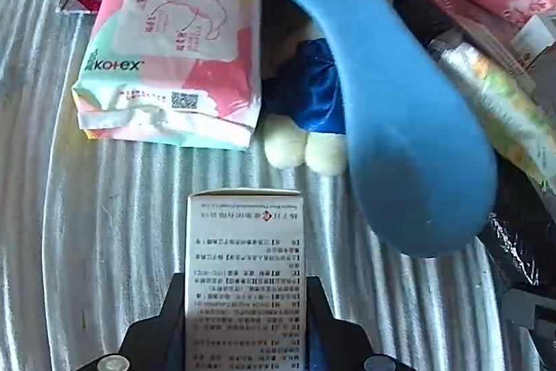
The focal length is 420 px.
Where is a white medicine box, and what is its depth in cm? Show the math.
Location: (245, 306)
Edge pixels: (184, 312), (306, 312)
Span in the image = 306 − 184 = 122 px
True span ≈ 3.1 cm
Depth = focal length × true span ÷ span in the image = 420 × 3.1 ÷ 122 = 10.7 cm
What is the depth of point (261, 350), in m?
0.10
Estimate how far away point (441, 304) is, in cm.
14.1
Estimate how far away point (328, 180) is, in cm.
15.7
